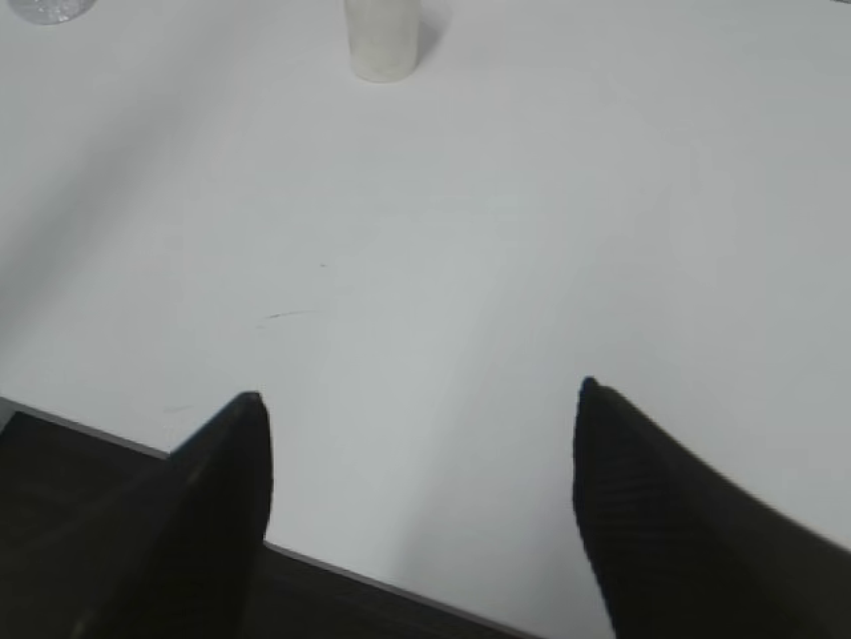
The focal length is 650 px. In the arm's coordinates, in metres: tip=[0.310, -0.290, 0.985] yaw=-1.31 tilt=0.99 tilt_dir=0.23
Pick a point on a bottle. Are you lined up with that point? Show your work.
Bottle: at (382, 25)
Spot straight below the gripper: (397, 600)
Offset right in the picture ≈ -0.012 m
Offset up in the picture ≈ 0.380 m
Picture right, in the arm's axes = (cos(yaw), sin(yaw)) = (cos(-1.31), sin(-1.31)) = (0.258, -0.966)
Picture up, in the arm's axes = (-sin(yaw), cos(yaw)) = (0.966, 0.258)
Move = offset right × picture right + offset up × picture up = -0.012 × (0.258, -0.966) + 0.380 × (0.966, 0.258) = (0.364, 0.110) m
Target = tip + move = (0.310, -0.290) + (0.364, 0.110) = (0.674, -0.180) m
Distance to move = √(0.364² + 0.110²) = 0.380 m
Lined up (within 0.02 m)? 0.380 ≥ 0.02, so no
